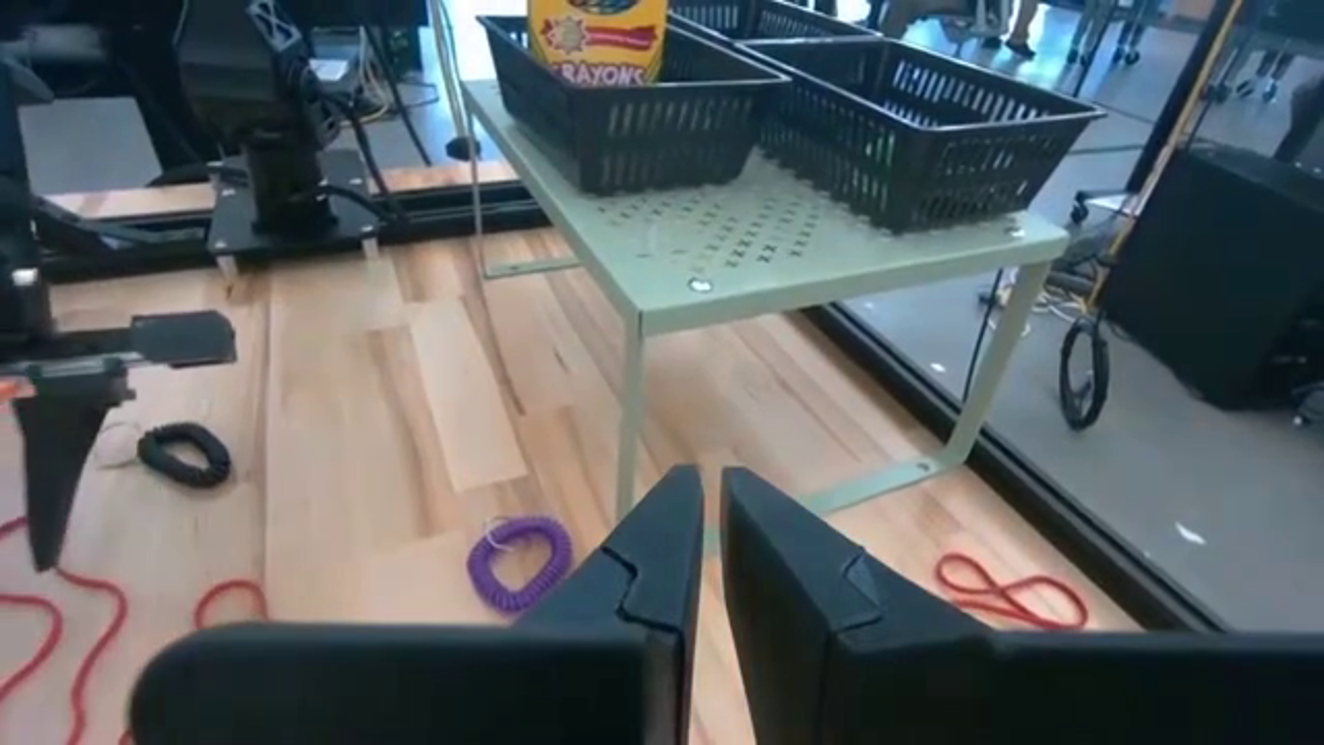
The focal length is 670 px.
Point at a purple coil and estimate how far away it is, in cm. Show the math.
Position in the image: (507, 599)
Endpoints: (482, 598), (558, 521)
Apparent size = sqrt((558 - 482)**2 + (598 - 521)**2) = 108 px
Actual size ~ 5.1 cm
Depth = focal length * actual size / apparent size = 670 * 5.1 / 108 = 31.6 cm
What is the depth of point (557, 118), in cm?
31.1
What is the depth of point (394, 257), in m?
0.57
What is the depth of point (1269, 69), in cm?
313.1
